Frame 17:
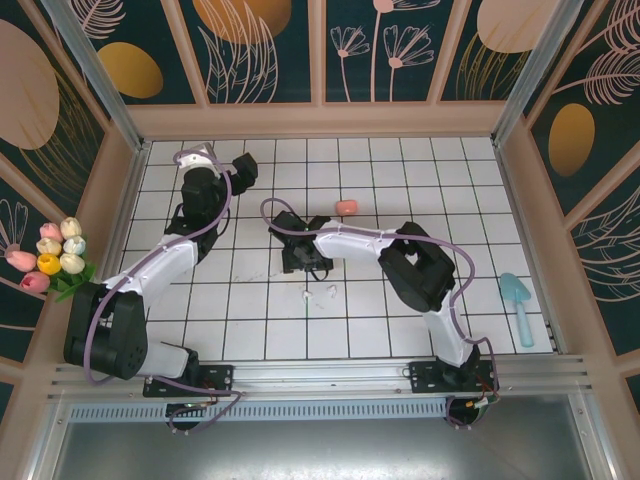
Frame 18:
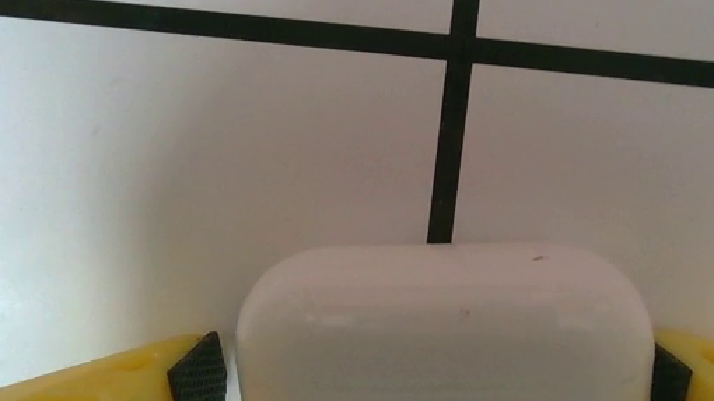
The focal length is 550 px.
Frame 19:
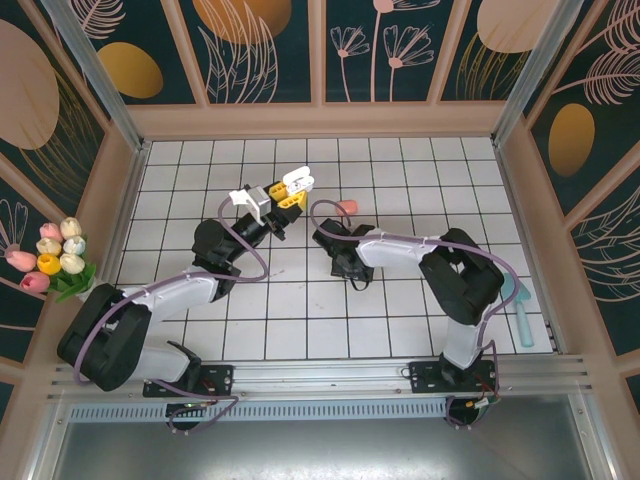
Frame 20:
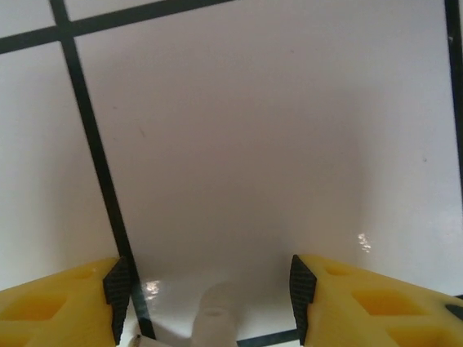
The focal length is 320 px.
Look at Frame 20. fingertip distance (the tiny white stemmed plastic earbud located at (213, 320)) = 1.5 cm
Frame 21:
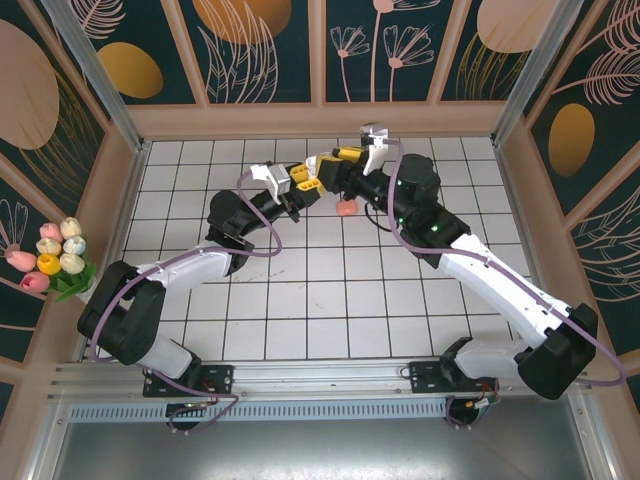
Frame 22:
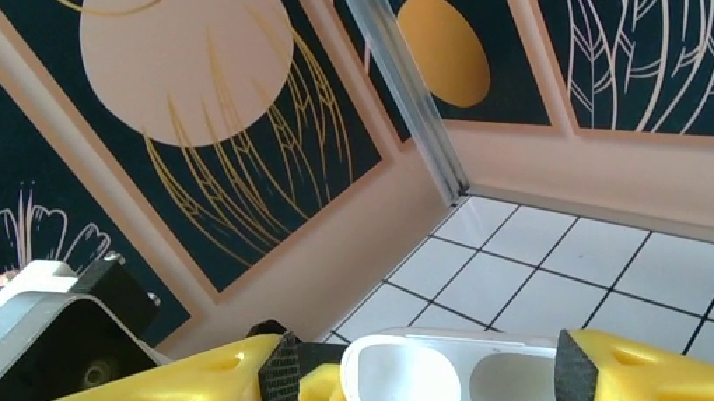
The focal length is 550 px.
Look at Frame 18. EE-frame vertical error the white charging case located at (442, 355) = up 1.7 cm
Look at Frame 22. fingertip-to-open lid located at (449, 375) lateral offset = right 0.5 cm
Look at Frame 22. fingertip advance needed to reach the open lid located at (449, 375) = 1.5 cm
